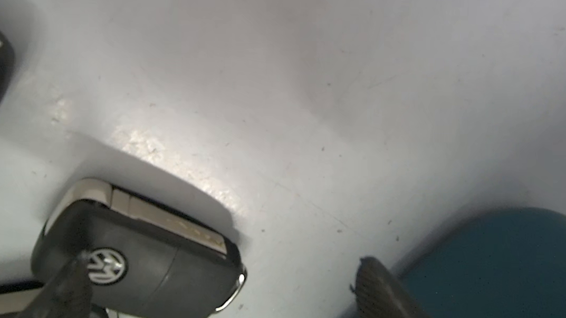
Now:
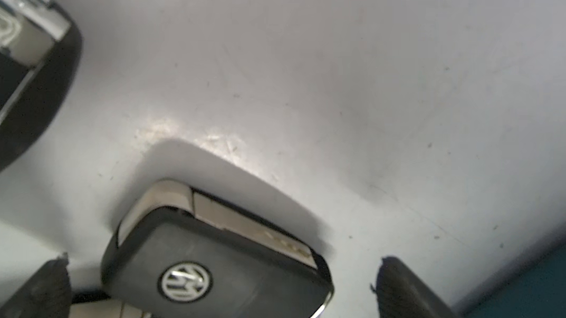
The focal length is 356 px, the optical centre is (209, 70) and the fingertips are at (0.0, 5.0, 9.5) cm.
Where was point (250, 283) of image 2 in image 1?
[162, 267]
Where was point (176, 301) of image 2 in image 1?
[97, 283]
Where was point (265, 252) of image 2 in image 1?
[174, 239]
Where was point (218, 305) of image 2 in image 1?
[135, 286]
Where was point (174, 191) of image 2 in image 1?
[94, 187]
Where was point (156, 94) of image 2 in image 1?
[83, 102]
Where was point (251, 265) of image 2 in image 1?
[162, 249]
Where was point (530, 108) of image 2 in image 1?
[404, 118]
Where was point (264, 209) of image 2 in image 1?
[183, 204]
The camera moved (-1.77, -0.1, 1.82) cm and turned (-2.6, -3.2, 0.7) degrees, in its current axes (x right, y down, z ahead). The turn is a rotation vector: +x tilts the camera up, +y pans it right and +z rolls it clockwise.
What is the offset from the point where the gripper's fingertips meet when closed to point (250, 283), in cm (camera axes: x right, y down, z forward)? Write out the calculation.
Same point in image 1: (162, 267)
Lens distortion: small
Without the rotation = (162, 267) rotated by (2.6, 3.2, -0.7) degrees = (185, 246)
Disparity in x = 185 - 250 = -65 px
Pixels from centre = 185 - 209 = -24 px
Depth = (focal length · move right - pixels from centre · move ahead) / disparity = (356 · (-1.77) - (-24) · 1.82) / (-65) = (-630.12 - (-43.68)) / (-65) = -586.44 / (-65) = 9.0 cm
Right of the camera ≈ 1.0 cm
Down from the camera ≈ 5.1 cm
Offset = (right, down, depth) - fingertips = (1.0, 5.1, 9.0) - (0.0, 5.0, 9.5) = (1.0, 0.1, -0.5) cm
Between the fingers? yes
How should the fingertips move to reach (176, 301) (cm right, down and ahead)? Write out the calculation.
Same point in image 1: (97, 283)
Lens distortion: small
Without the rotation = (97, 283) rotated by (2.6, 3.2, -0.7) degrees = (123, 260)
Disparity in x = 123 - 176 = -53 px
Pixels from centre = 123 - 209 = -86 px
Depth = (focal length · move right - pixels from centre · move ahead) / disparity = (356 · (-1.77) - (-86) · 1.82) / (-53) = (-630.12 - (-156.52)) / (-53) = -473.6 / (-53) = 8.9 cm
Right of the camera ≈ -0.8 cm
Down from the camera ≈ 5.4 cm
Offset = (right, down, depth) - fingertips = (-0.8, 5.4, 8.9) - (0.0, 5.0, 9.5) = (-0.8, 0.4, -0.6) cm
Between the fingers? yes
